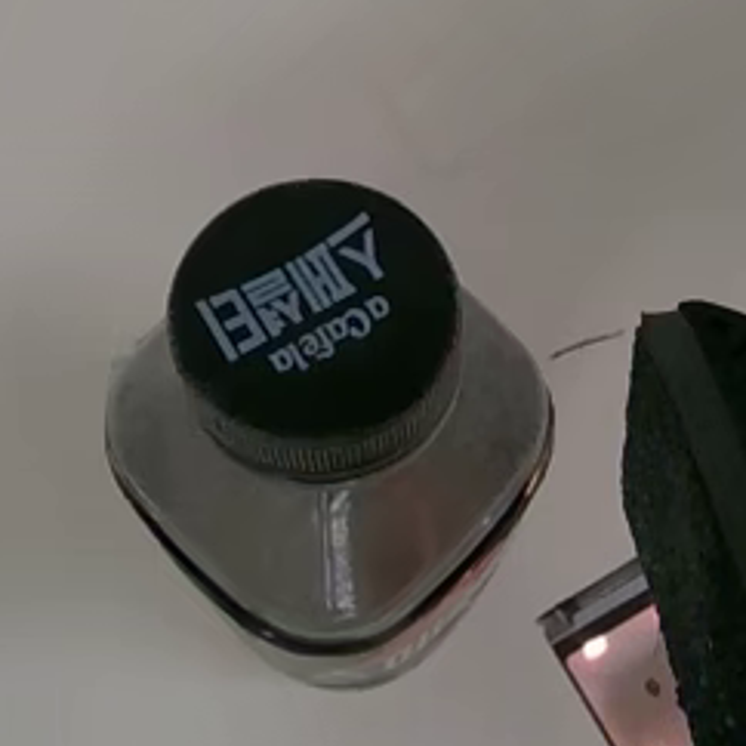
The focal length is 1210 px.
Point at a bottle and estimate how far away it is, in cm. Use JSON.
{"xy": [328, 430], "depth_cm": 15.1}
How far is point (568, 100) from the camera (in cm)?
36.7
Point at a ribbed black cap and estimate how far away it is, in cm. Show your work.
Position in the image: (312, 312)
Endpoints: (314, 183), (314, 476)
Size in the image = 476 - 183 = 293 px
Physical size: about 3.9 cm
Distance = focal length * physical size / size in the image = 1210 * 3.9 / 293 = 16.1 cm
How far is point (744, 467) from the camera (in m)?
0.095
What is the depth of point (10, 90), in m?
0.372
